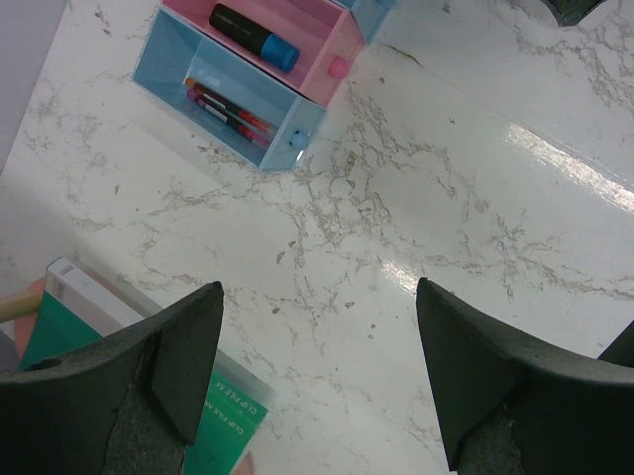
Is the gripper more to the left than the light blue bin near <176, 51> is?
No
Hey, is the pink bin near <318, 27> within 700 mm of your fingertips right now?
Yes
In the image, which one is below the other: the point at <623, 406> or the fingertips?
The point at <623, 406>
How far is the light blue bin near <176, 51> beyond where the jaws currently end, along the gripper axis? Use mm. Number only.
323
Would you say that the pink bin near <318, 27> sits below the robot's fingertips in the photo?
No
